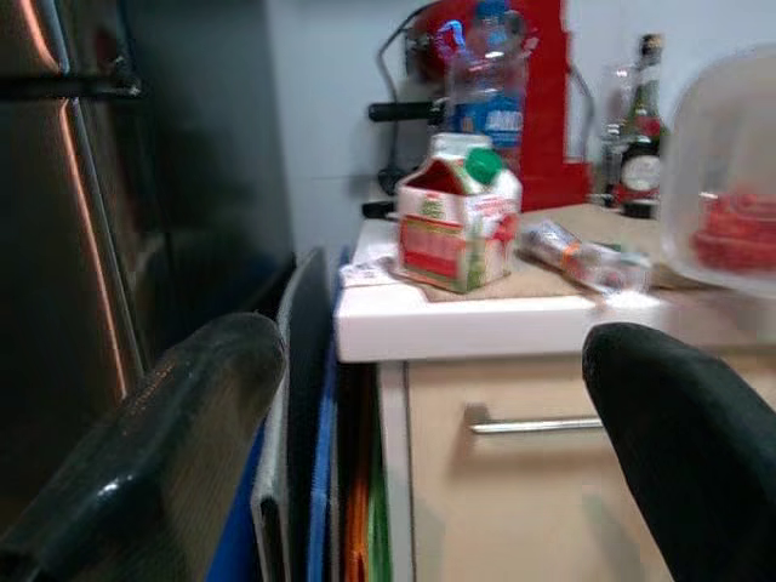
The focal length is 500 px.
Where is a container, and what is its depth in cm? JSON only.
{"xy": [718, 190], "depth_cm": 30.6}
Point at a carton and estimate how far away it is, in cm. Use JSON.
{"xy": [456, 221], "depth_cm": 33.2}
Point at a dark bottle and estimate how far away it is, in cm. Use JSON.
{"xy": [639, 169], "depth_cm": 74.0}
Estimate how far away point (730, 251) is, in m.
0.304
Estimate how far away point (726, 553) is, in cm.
6.2
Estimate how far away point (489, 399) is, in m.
0.367
